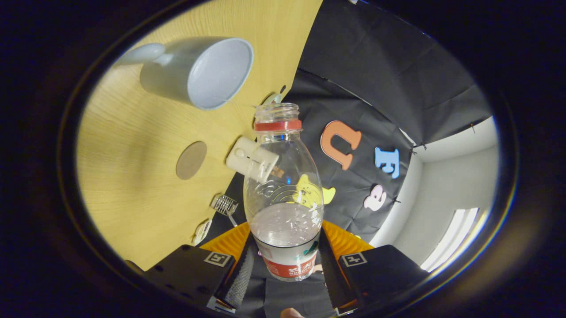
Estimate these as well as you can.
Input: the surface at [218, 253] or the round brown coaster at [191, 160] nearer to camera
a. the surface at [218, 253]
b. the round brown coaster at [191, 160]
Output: a.
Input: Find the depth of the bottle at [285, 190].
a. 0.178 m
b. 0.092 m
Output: b.
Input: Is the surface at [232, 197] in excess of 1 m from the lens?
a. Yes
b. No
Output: b.
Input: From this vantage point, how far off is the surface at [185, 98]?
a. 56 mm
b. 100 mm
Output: b.
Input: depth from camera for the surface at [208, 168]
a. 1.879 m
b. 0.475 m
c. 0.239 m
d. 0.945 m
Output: b.
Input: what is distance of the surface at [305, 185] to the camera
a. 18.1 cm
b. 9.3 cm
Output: b.
